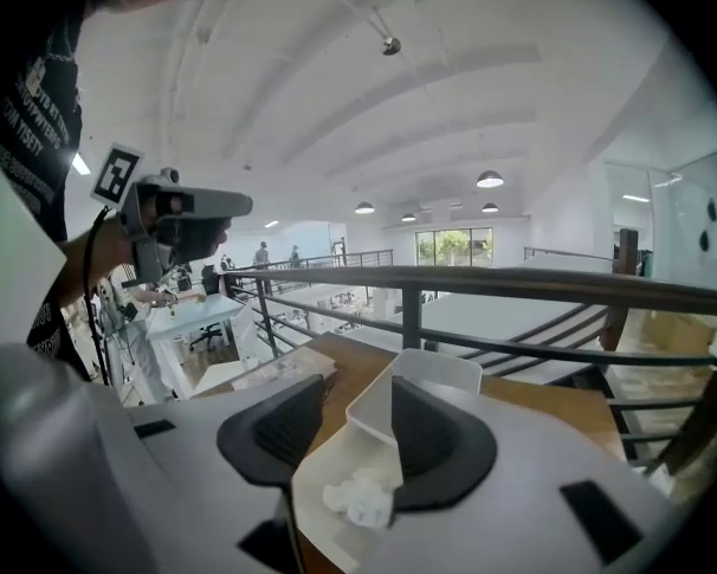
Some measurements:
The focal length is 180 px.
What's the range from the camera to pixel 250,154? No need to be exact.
339 cm
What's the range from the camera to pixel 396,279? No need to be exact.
60 cm
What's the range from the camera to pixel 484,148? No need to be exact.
336 cm
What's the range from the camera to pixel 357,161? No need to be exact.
445 cm
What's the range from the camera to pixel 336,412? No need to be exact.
38 cm
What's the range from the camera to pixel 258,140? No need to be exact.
299 cm
